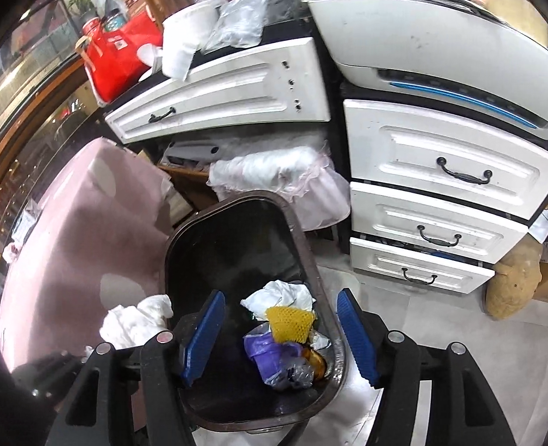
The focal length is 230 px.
How far away does the surface at (101, 305) sit from the point where this was shot? -> Approximately 18.4cm.
Determine whether the surface at (347, 147) is positioned at a distance of less than 20cm from the camera. -> No.
Please report the distance between the lens and the surface at (177, 234). -> Approximately 32.6cm.
i need the depth for the surface at (452, 230) -> Approximately 36.5cm.
Need to know the nearer one: the surface at (443, 313) or the surface at (201, 98). -> The surface at (201, 98).
What's the camera's distance to the surface at (288, 186)? -> Approximately 45.6cm.
Please determine how far apart the surface at (201, 98) and the surface at (101, 305) are. -> Approximately 39.3cm.
